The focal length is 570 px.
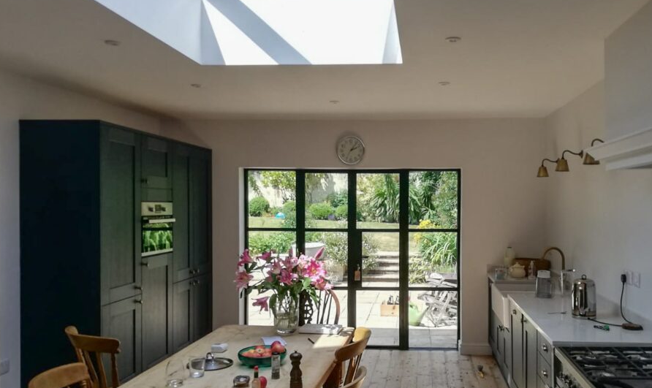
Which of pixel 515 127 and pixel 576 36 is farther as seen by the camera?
pixel 515 127

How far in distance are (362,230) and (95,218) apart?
326 cm

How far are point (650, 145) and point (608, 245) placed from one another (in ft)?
6.56

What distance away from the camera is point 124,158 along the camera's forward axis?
437cm

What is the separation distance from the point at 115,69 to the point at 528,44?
2652mm

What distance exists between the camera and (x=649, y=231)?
345 centimetres

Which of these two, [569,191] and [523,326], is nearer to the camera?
[523,326]

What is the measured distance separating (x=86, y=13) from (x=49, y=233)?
191 centimetres

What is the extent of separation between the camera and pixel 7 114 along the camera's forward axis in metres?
3.91

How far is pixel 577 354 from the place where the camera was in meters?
2.99

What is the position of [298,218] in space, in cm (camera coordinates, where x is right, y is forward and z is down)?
(-31, 657, 28)

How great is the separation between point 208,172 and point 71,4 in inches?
151

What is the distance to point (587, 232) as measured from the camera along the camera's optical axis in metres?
4.67

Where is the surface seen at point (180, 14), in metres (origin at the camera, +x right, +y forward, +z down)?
(-0.88, 3.43, -1.08)

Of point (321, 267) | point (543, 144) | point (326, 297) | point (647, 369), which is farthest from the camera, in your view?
point (543, 144)

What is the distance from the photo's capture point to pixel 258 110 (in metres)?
5.75

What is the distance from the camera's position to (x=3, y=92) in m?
3.88

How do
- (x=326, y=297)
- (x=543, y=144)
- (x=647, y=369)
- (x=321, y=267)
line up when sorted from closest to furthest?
(x=647, y=369)
(x=321, y=267)
(x=326, y=297)
(x=543, y=144)

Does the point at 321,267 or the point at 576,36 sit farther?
the point at 321,267

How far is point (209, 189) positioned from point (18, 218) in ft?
8.31

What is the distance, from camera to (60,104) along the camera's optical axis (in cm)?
448

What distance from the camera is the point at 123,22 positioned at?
112 inches

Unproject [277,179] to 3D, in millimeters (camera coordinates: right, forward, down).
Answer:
(-559, 6602, -168)
